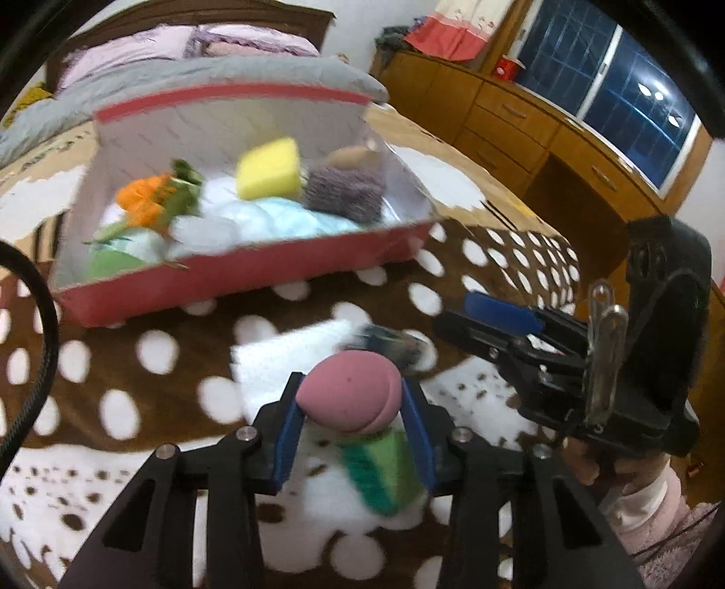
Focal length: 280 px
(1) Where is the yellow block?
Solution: In the open box
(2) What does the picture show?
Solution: A black gripper holds a pink rounded object above a patterned bed, with an open box of assorted items behind it and a second gripper on the right.
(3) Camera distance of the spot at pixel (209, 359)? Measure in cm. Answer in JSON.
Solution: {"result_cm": 14.5}
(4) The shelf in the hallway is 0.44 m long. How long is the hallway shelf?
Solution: The hallway shelf is 0.44 m long.
